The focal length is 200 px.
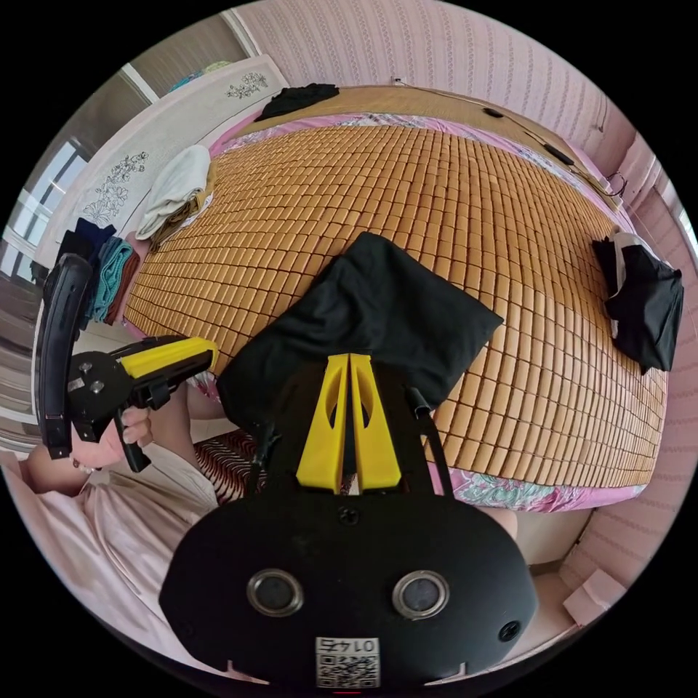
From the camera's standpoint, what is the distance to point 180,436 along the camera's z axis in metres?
0.359

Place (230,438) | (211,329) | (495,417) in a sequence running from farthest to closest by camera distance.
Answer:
(230,438), (211,329), (495,417)

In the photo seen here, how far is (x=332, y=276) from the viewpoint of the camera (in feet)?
1.035

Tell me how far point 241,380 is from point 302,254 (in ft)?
0.915

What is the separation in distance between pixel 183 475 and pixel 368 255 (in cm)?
55.2

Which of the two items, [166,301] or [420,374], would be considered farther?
[166,301]

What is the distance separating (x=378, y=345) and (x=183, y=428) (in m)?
0.492

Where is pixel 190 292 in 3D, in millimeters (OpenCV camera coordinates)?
(-422, -169, 439)

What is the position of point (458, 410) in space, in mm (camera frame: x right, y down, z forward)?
(175, 85, 285)

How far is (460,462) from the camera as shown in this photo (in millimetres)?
270

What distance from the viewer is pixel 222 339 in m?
0.384

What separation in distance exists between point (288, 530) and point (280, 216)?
582 mm

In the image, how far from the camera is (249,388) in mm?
343

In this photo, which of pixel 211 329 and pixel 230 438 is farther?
pixel 230 438

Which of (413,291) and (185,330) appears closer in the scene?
(413,291)

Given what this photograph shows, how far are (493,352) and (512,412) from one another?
0.107m

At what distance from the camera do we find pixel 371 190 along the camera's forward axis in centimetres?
41.3

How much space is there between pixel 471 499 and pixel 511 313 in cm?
34.2

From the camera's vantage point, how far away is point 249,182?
506mm

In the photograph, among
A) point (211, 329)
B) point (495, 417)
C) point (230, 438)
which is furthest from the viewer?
point (230, 438)

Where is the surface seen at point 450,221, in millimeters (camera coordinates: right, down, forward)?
(227, -294, 357)

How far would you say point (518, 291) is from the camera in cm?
29.6

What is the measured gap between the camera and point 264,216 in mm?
446
